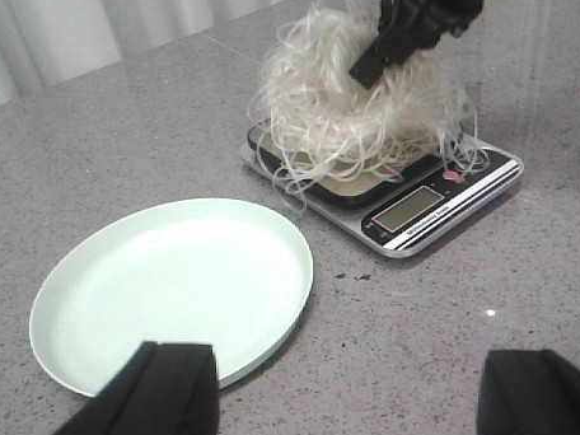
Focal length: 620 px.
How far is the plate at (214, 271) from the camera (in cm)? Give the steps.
Real span ≈ 18.2 cm
Edges: (34, 303), (311, 287)
Span in pixels = √((311 − 34)² + (303 − 287)²) = 277 px
Distance = focal length × real span ÷ span in pixels = 620 × 18.2 ÷ 277 = 40.7 cm
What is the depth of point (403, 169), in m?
0.465
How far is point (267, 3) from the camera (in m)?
0.859
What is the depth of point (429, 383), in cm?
36.0
